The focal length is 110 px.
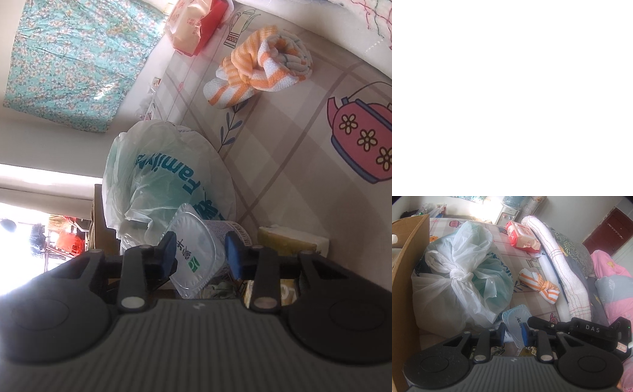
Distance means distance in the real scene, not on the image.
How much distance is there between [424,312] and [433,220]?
44.7 cm

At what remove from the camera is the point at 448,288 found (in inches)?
5.25

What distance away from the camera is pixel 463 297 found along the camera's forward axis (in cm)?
13.6

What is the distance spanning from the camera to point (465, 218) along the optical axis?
47.89 inches

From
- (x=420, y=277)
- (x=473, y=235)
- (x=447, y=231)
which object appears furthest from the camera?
(x=447, y=231)

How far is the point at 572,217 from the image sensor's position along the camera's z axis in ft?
5.15

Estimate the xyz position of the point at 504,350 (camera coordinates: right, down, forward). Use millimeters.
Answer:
(-19, 102, 206)

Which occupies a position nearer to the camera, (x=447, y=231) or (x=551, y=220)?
(x=447, y=231)

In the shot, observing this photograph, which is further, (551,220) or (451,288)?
(551,220)

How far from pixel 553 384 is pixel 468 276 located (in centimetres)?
14.7

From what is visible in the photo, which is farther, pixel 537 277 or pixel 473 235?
pixel 537 277

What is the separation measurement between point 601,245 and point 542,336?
2.92 meters

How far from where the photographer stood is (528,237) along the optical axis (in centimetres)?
37.7

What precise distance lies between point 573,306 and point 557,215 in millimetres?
2071

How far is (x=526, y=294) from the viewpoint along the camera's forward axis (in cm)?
30.6

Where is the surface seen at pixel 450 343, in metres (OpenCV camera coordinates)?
(-0.050, 0.035, 0.074)

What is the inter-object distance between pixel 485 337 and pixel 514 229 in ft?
1.38

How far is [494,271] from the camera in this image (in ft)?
0.59

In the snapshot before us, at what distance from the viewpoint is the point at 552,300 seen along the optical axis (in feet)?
0.97

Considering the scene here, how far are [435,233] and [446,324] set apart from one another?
0.34 metres

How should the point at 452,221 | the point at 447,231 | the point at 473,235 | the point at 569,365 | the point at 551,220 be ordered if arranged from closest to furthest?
the point at 569,365 < the point at 473,235 < the point at 447,231 < the point at 452,221 < the point at 551,220

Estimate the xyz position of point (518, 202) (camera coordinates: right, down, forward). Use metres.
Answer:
(0.067, -1.320, 1.125)

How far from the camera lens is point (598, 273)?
0.61m
